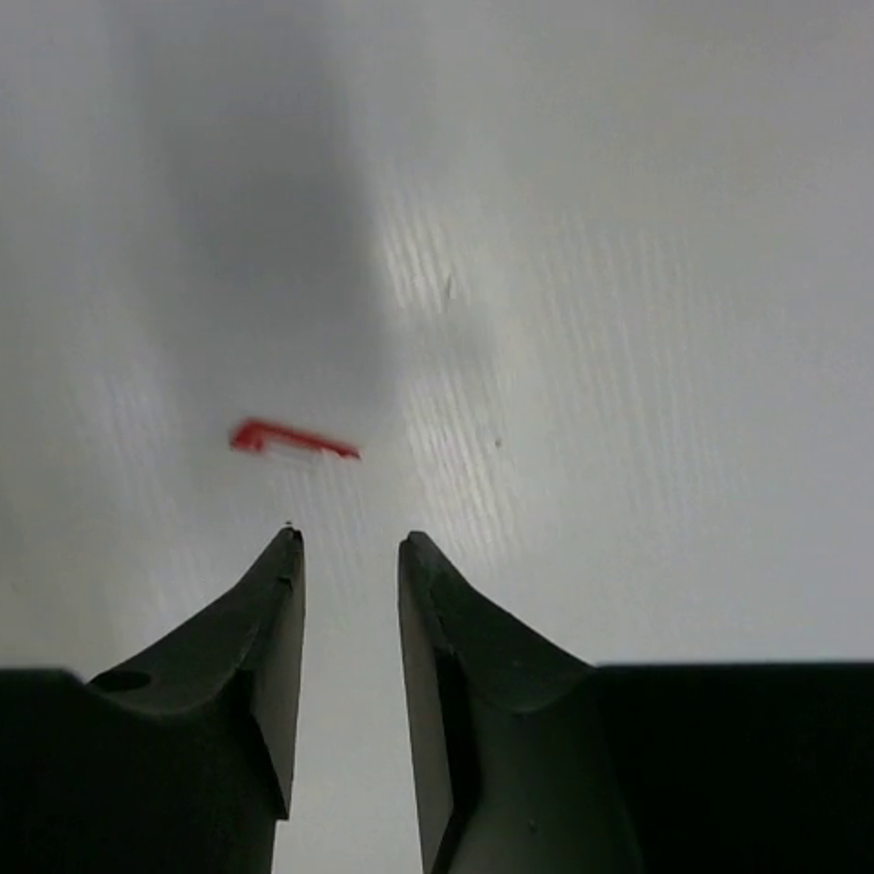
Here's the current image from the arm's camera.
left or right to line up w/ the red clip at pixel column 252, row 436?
left
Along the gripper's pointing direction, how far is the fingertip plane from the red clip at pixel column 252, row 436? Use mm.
107
